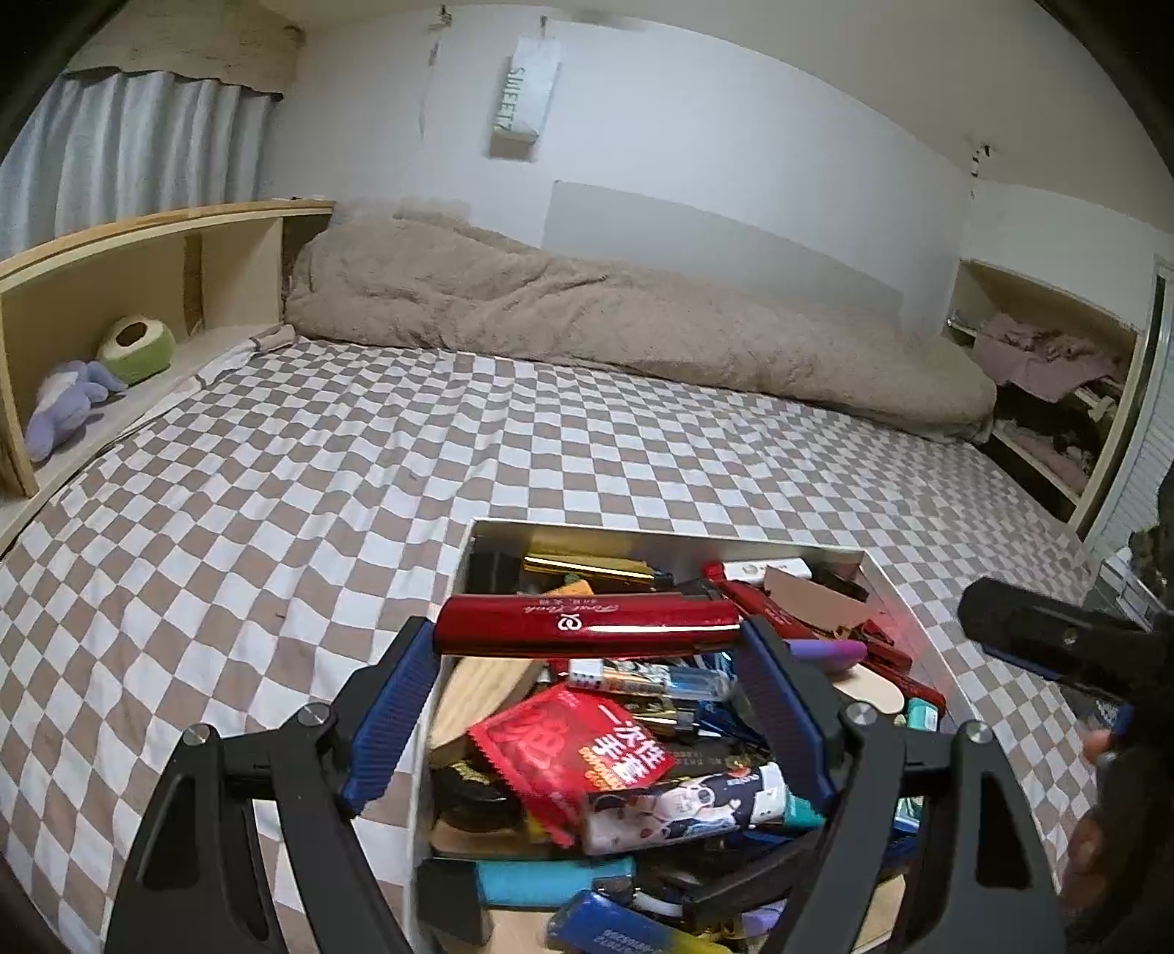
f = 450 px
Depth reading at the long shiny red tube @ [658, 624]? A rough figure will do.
4in
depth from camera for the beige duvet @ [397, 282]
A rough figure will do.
31in
